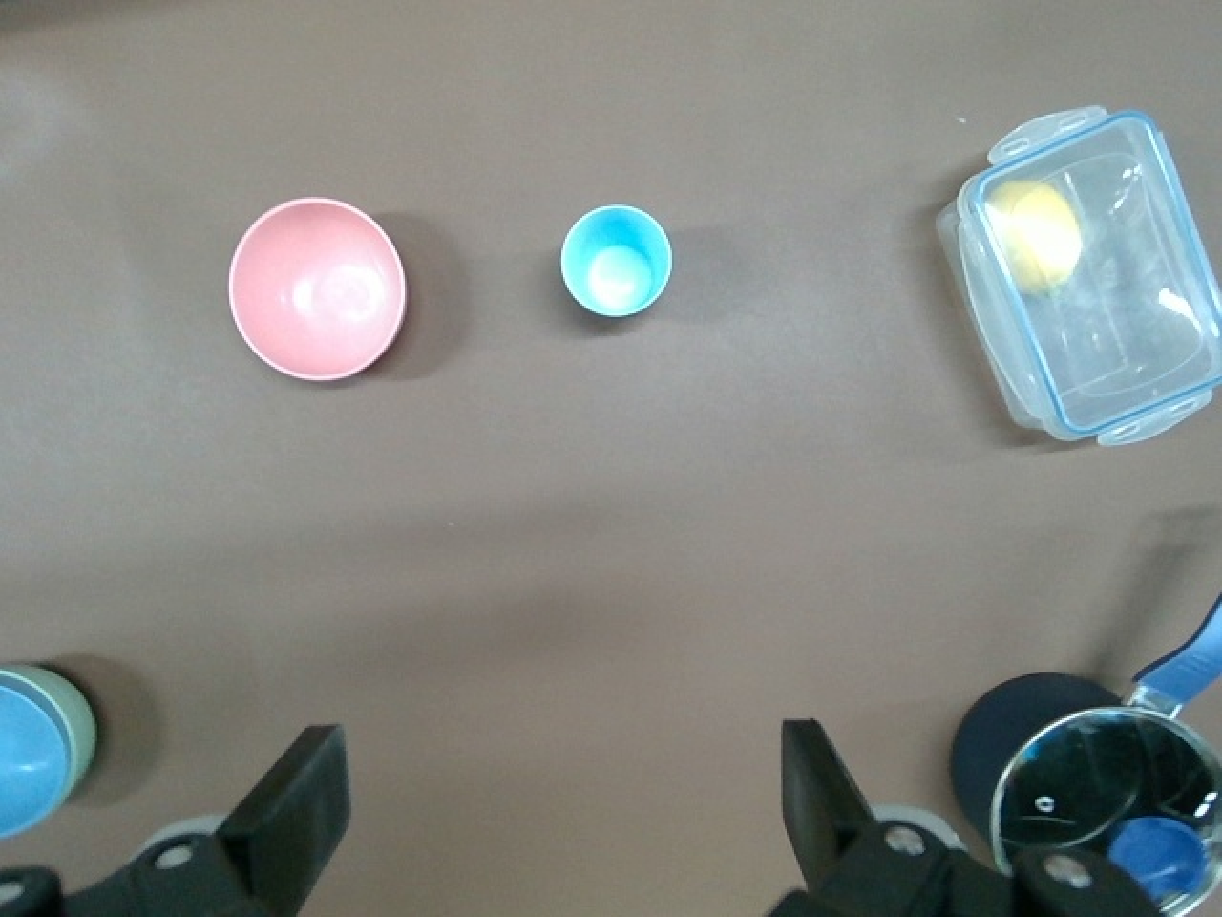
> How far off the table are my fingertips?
44.2 centimetres
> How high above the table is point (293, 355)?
2.0 centimetres
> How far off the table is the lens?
59.9 centimetres
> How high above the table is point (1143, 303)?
3.1 centimetres
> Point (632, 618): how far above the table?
0.0 centimetres
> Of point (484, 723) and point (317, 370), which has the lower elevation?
Point (484, 723)
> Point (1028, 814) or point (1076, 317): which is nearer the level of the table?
Point (1076, 317)
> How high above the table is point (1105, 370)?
3.1 centimetres
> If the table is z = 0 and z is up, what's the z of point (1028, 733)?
7.4 centimetres
